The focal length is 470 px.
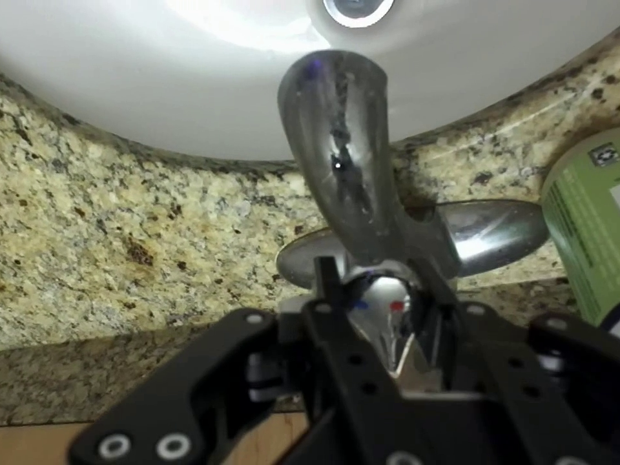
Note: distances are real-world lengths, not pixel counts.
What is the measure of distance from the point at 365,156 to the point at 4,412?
0.37m

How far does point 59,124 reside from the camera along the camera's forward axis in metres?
0.28

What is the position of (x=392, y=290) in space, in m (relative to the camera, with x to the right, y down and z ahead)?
(0.028, 0.020, 0.164)

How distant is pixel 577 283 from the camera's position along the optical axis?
7.90 inches

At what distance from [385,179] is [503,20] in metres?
0.10

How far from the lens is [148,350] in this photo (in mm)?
373

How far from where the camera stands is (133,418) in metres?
0.08

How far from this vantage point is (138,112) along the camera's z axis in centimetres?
28.5

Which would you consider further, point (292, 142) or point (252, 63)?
point (252, 63)

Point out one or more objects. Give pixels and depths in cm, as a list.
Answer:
- grey metal faucet (343, 152): 17.9 cm

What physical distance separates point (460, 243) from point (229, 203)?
139 millimetres

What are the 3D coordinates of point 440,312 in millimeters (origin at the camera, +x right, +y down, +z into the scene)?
(38, 24, 140)

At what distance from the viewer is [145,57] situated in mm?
265

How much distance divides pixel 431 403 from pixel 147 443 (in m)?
0.05

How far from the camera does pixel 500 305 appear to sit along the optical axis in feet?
0.96

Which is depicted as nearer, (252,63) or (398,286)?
(398,286)

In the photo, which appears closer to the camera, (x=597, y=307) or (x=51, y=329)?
(x=597, y=307)

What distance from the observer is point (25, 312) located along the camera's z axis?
0.40 m
